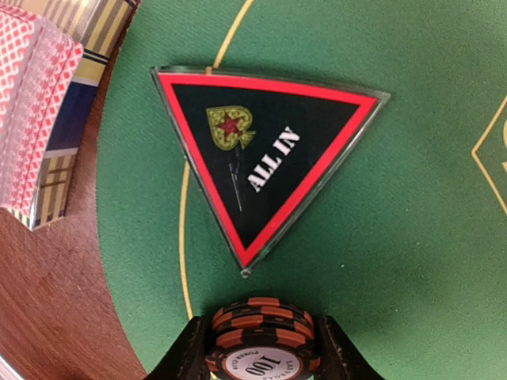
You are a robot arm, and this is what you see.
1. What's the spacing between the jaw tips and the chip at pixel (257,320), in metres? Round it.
0.02 metres
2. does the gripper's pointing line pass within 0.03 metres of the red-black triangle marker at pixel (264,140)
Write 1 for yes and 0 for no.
0
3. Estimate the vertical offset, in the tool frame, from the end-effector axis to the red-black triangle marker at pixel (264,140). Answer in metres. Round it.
up by 0.07 metres
